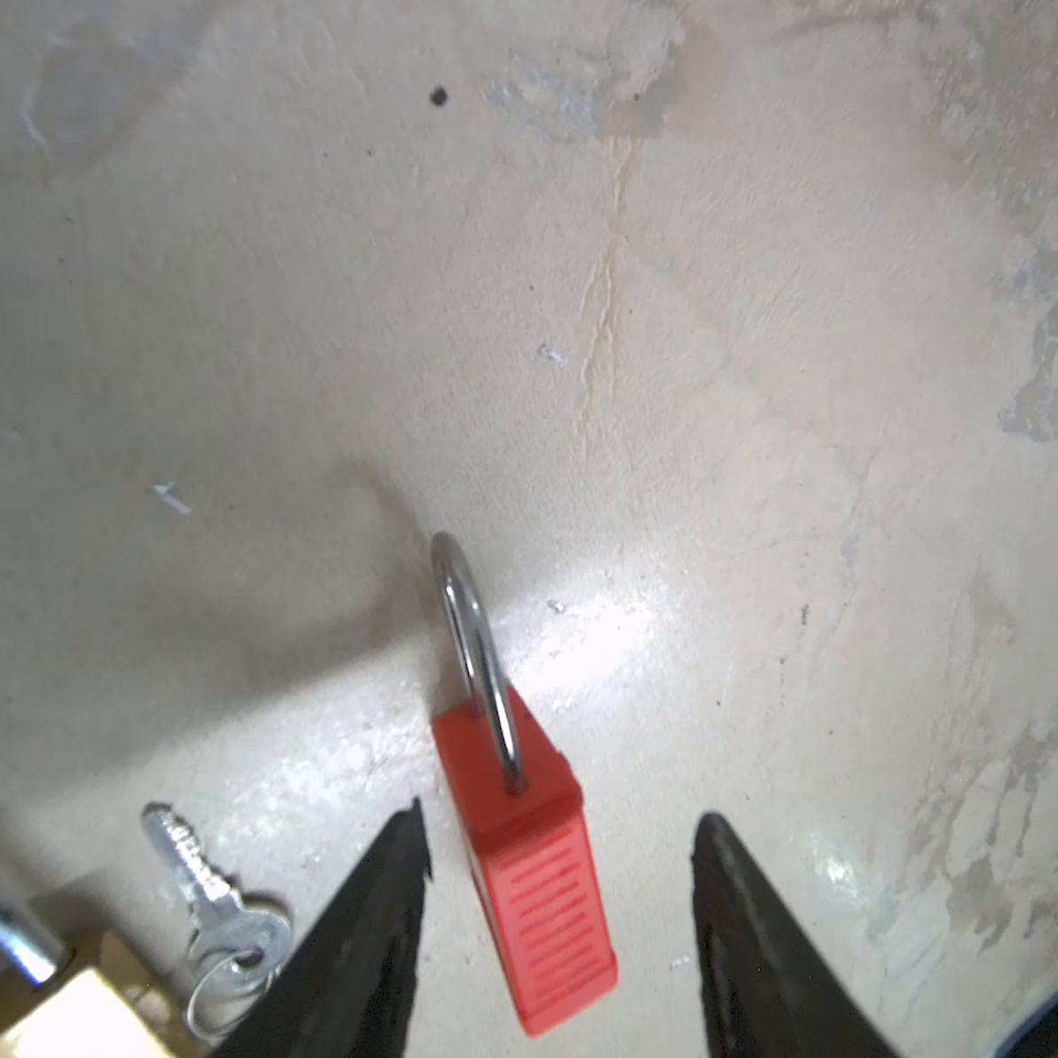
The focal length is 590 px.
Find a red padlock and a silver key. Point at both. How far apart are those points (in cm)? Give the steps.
Red padlock: at (520, 809), depth: about 10.3 cm
Silver key: at (244, 931), depth: about 12.5 cm
Difference across the image: about 6.9 cm
Depth difference = 12.5 - 10.3 = 2.2 cm
Total distance = sqrt(difference across the image^2 + depth difference^2) = sqrt(6.9^2 + 2.2^2) = 7.2 cm
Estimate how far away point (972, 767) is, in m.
0.211
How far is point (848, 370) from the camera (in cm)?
15.9
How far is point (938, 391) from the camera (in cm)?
17.2
